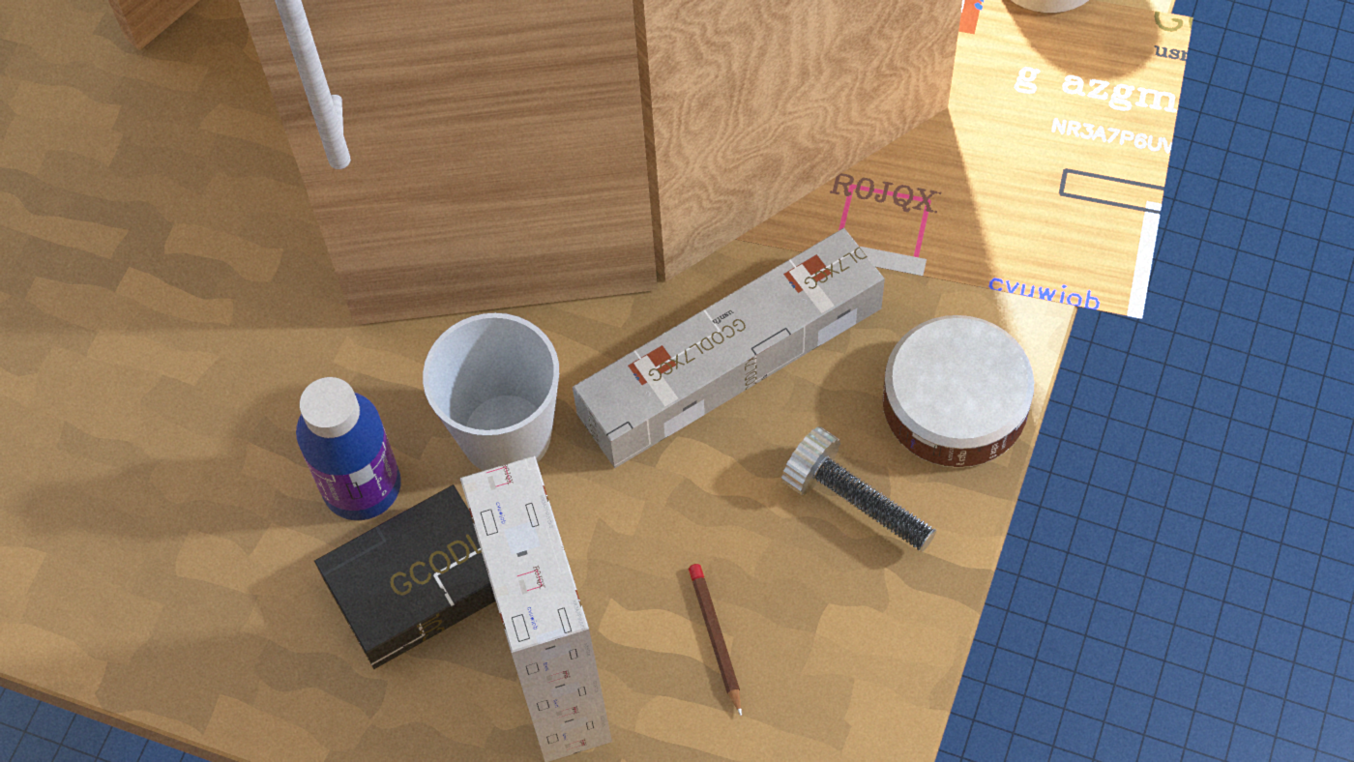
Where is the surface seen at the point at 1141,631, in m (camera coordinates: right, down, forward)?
(0.434, 0.234, 2.009)

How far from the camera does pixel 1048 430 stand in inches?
82.85

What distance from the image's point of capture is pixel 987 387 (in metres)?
1.23

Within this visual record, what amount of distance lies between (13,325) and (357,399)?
26.7 cm

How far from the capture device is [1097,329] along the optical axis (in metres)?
2.15

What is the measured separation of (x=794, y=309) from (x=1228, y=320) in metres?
1.03

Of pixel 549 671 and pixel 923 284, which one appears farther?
pixel 923 284

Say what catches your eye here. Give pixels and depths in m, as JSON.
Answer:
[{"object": "pencil", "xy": [716, 634], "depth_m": 1.194}, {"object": "can", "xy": [957, 391], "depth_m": 1.225}]

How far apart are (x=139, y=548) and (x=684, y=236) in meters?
0.36

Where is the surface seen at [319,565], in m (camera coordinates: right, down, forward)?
(-0.199, 0.102, 1.198)

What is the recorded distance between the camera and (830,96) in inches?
49.02

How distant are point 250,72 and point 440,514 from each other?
353 millimetres

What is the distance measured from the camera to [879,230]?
4.309ft

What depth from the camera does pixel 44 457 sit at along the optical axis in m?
1.26

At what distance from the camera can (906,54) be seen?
4.142ft

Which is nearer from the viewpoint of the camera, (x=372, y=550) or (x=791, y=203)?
(x=372, y=550)

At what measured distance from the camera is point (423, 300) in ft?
4.19

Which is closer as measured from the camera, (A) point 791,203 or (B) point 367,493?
(B) point 367,493
